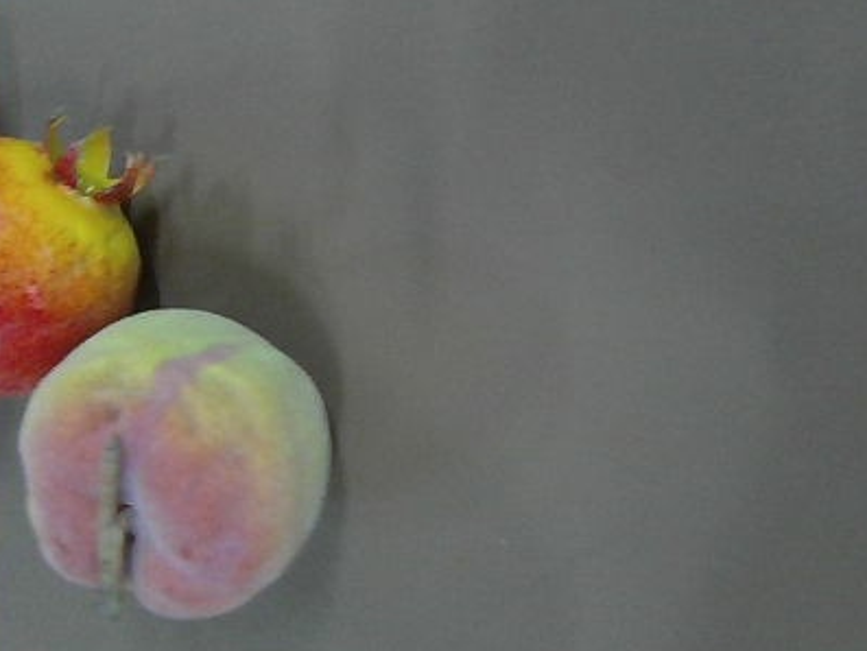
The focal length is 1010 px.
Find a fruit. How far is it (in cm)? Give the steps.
Position in the image: (177, 438)
Edge pixels: (29, 404), (317, 514)
Size in pixels = sqrt((317 - 29)**2 + (514 - 404)**2) = 308 px
Real size ~ 7.9 cm
Distance = focal length * real size / size in pixels = 1010 * 7.9 / 308 = 25.9 cm
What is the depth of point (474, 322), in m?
0.29
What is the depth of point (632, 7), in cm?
27.1
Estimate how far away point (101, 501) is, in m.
0.25
